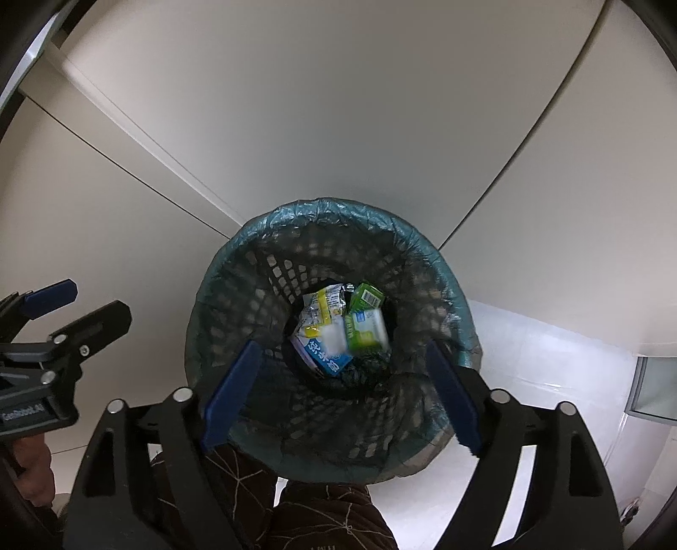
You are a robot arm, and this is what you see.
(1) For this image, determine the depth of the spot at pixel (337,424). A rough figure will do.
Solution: 30 centimeters.
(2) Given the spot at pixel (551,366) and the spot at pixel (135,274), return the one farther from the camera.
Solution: The spot at pixel (551,366).
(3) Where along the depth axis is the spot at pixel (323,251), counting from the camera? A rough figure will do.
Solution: 32 centimeters.
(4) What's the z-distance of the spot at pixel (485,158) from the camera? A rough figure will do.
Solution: 15 centimeters.
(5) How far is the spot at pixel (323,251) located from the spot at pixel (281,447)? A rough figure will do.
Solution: 23 centimeters.
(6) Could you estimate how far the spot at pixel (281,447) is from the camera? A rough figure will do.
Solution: 22 centimeters.
